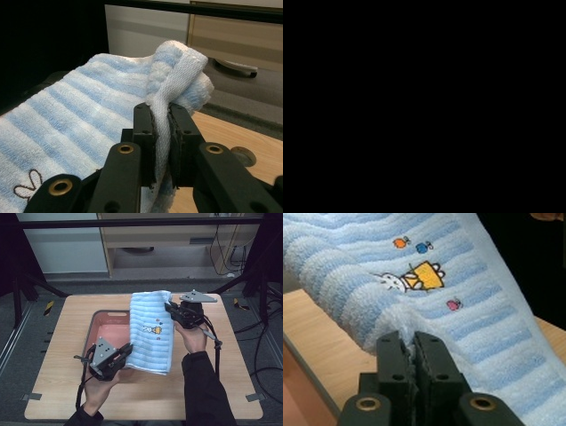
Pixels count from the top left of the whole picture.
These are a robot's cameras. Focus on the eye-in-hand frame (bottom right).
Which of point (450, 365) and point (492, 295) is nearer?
point (450, 365)

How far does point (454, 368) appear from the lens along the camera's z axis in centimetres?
8.6

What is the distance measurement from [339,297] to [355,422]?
0.285ft

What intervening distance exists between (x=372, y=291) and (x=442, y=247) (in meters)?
0.092

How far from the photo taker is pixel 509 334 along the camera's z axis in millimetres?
193

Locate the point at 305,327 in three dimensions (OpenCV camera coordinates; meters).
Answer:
(-0.192, 0.012, 0.453)

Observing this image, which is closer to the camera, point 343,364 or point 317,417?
point 317,417

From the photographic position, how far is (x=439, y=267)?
20.3 centimetres

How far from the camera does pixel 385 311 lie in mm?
125

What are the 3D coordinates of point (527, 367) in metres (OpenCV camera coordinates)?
(0.061, 0.029, 0.188)

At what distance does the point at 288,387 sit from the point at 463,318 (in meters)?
0.249

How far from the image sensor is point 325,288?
0.141 metres

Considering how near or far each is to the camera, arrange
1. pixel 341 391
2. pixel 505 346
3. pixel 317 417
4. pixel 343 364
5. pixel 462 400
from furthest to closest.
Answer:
pixel 343 364
pixel 341 391
pixel 317 417
pixel 505 346
pixel 462 400

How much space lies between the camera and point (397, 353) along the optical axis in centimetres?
9.3

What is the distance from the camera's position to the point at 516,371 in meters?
0.185

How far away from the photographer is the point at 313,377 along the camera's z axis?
25.1 cm

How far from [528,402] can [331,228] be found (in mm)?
167
